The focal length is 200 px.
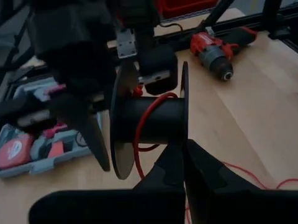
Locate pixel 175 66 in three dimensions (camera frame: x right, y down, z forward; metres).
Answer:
(0.029, -0.049, 0.218)

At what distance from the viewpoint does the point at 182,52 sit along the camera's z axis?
0.558m

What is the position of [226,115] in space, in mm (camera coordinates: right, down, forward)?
(153, 8, 384)

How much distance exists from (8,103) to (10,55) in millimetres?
2787

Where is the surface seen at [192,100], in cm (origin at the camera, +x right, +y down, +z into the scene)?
(9.5, -2.5, 42.9)

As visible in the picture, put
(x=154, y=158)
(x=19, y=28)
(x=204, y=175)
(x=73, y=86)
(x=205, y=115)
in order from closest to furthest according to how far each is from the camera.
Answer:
(x=204, y=175)
(x=73, y=86)
(x=154, y=158)
(x=205, y=115)
(x=19, y=28)

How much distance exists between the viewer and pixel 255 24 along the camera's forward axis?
568mm

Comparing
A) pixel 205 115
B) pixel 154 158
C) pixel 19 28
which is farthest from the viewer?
pixel 19 28

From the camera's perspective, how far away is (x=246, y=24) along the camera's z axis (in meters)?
0.580

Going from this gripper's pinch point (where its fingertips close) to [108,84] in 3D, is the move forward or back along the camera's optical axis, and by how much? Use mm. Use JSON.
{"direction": "forward", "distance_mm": 106}

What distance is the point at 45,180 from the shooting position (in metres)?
0.367

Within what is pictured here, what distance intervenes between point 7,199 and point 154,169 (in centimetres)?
39.3

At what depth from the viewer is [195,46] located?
1.598 feet

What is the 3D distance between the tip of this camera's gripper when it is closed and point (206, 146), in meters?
0.257

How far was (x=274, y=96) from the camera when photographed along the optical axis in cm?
39.4

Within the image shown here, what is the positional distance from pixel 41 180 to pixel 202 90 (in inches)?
14.09

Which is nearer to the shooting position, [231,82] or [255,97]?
[255,97]

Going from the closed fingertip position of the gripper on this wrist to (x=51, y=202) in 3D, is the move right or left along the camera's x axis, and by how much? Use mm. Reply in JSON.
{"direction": "left", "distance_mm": 38}

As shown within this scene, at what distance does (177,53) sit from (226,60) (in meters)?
0.159

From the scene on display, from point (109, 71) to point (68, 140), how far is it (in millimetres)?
237

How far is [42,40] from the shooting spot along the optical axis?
0.165 metres

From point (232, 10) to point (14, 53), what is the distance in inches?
103.31

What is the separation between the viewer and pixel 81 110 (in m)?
0.199

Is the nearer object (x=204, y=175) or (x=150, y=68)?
(x=204, y=175)

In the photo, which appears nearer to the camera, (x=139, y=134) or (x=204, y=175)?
(x=204, y=175)

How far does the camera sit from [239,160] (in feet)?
1.048

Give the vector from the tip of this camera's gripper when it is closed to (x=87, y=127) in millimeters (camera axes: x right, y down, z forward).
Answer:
(-80, -5, 93)
